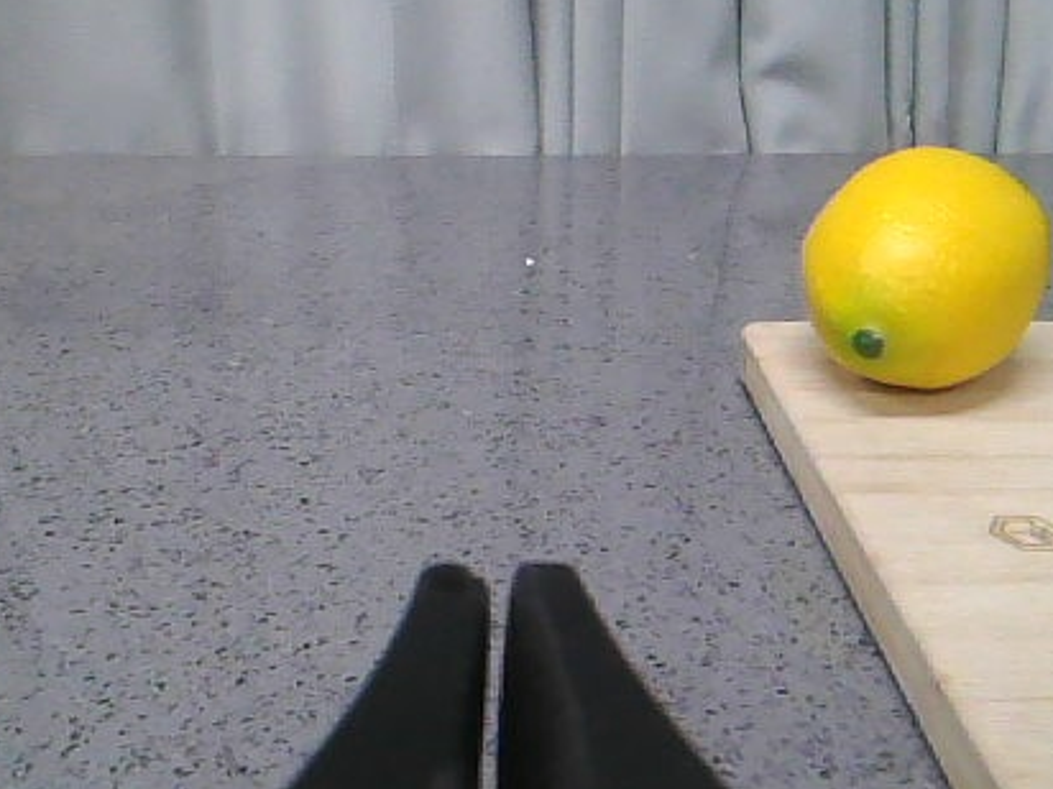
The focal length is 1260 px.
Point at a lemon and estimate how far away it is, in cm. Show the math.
Location: (926, 251)
Edge pixels: (803, 268), (1049, 268)
Span in pixels = 1049 − 803 = 246 px
Real span ≈ 6.7 cm
Distance from the camera = focal length × real span / span in pixels = 1260 × 6.7 / 246 = 34.3 cm
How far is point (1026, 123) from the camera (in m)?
0.739
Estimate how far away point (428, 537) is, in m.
0.328
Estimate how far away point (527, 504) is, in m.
0.344
